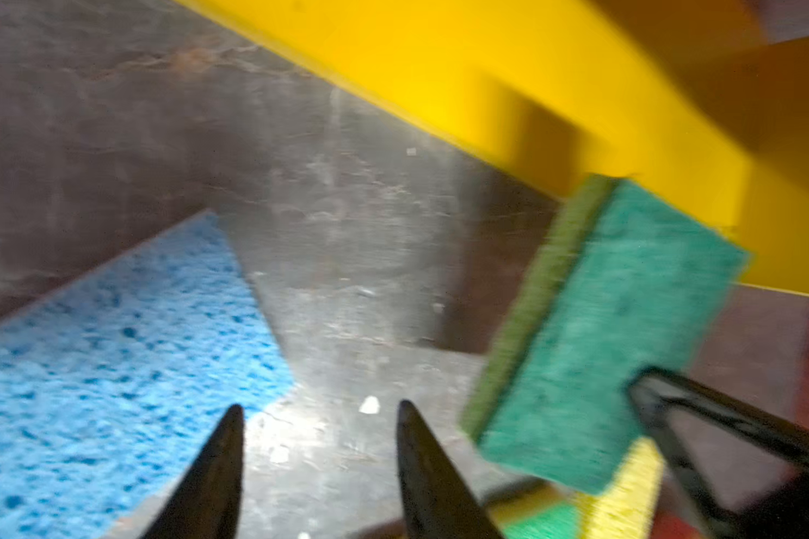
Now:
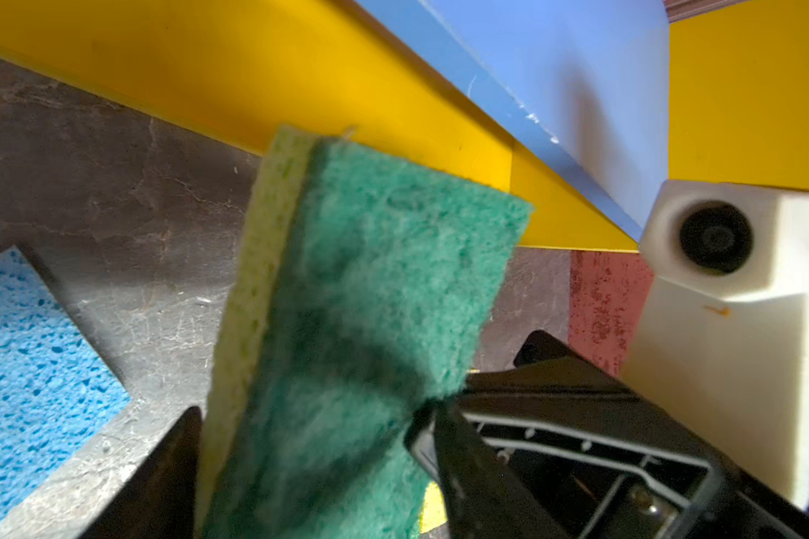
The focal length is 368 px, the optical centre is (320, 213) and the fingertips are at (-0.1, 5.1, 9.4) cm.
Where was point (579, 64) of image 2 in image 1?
out of view
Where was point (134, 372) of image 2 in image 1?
[294, 353]
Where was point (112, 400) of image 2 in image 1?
[278, 380]
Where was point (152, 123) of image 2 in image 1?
[335, 94]
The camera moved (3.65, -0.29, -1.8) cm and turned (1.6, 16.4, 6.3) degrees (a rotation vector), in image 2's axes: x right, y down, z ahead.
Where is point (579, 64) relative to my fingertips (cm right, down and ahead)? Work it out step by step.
In image 1: out of view, so can't triangulate
Depth: about 15.3 cm
Right of the camera: about 10.8 cm
Down from the camera: about -5.8 cm
From the fingertips = (right, down, depth) - fingertips = (10.8, -5.8, 15.3) - (-0.1, 5.1, 9.4) = (10.9, -10.9, 5.9) cm
Between the fingers? no
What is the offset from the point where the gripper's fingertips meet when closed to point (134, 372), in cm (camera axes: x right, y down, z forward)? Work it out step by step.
In image 1: (294, 353)
Lens distortion: small
With the camera's turn undone = (294, 353) rotated by (-1.6, -16.4, -6.3) degrees = (200, 382)
Disparity in x = 200 - 134 = 66 px
Pixels from centre = 200 - 320 = -120 px
Depth = (focal length * move right - pixels from centre * move ahead) / disparity = (368 * 3.65 - (-120) * (-1.8)) / 66 = (1343.2 - 216) / 66 = 1127.2 / 66 = 17.1 cm
Right of the camera: about -8.7 cm
Down from the camera: about 6.9 cm
From the fingertips = (right, down, depth) - fingertips = (-8.7, 6.9, 17.1) - (-0.1, 5.1, 9.4) = (-8.6, 1.8, 7.7) cm
Between the fingers? no
